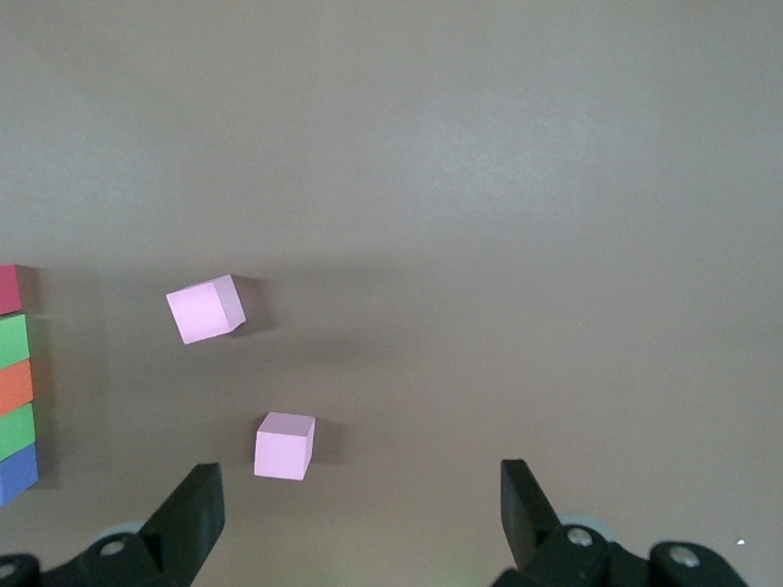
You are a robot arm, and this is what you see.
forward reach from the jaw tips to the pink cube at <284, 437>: 40.1 cm.
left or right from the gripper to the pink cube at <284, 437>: Left.
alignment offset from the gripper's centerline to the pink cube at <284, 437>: 12.0 cm left; 16.1 cm down.
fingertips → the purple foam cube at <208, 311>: 43.8 cm.
